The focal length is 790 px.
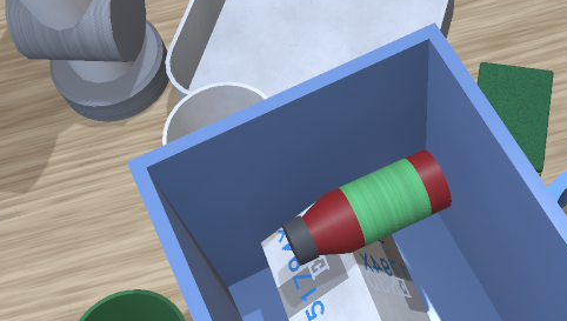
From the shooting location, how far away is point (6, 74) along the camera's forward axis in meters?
0.785

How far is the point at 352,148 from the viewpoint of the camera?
0.544 metres

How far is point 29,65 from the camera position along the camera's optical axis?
78.6 cm

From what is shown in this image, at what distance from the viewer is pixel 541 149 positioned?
2.066 ft

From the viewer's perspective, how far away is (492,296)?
59.9 centimetres

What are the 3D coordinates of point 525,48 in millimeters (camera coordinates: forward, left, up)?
(715, -223, 104)

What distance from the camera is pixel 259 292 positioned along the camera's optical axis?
64.3 centimetres

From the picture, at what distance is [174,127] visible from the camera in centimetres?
60.9

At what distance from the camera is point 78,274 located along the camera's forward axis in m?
0.678

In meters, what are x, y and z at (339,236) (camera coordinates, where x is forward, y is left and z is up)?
(0.494, -0.035, -0.048)

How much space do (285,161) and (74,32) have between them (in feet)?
0.762

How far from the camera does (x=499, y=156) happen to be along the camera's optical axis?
442 millimetres

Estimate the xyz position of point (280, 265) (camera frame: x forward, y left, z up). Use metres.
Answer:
(0.557, 0.002, -0.074)
